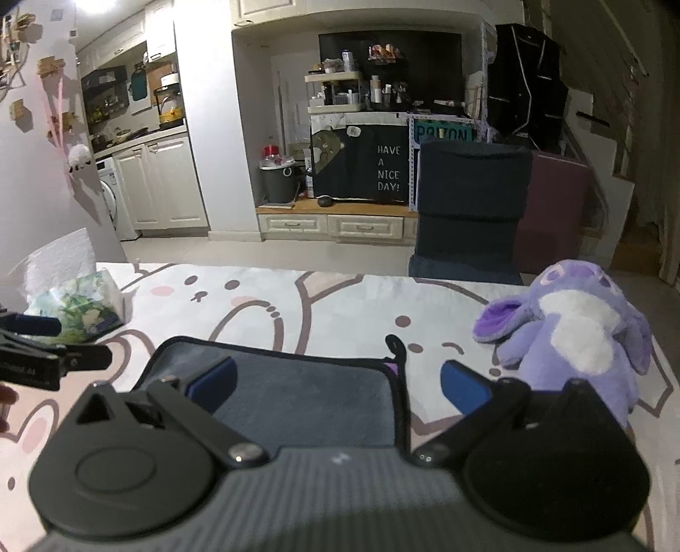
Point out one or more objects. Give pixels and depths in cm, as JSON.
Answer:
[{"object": "purple plush toy", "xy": [573, 327], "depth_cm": 25.5}]

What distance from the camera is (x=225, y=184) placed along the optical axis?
2.01m

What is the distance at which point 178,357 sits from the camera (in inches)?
13.33

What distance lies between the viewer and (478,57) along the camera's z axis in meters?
1.31

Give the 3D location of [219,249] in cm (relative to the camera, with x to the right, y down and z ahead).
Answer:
(-86.4, -28.4, 216.2)

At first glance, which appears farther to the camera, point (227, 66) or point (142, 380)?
point (227, 66)

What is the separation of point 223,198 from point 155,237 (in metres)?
0.93

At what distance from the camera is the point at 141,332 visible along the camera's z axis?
390mm

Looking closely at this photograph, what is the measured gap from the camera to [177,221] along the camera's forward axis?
2.31 m

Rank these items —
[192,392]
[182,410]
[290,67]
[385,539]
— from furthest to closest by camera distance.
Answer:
[290,67] > [192,392] > [182,410] > [385,539]

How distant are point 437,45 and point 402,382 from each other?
2164 millimetres

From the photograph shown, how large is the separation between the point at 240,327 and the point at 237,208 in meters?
1.91

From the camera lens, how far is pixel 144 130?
6.906 ft

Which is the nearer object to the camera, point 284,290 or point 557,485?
point 557,485

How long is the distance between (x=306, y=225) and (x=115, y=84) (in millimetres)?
2469

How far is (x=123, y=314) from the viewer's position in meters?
0.42

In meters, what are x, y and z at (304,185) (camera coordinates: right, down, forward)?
(-0.252, -0.730, 2.152)

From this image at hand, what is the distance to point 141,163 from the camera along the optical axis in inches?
78.82
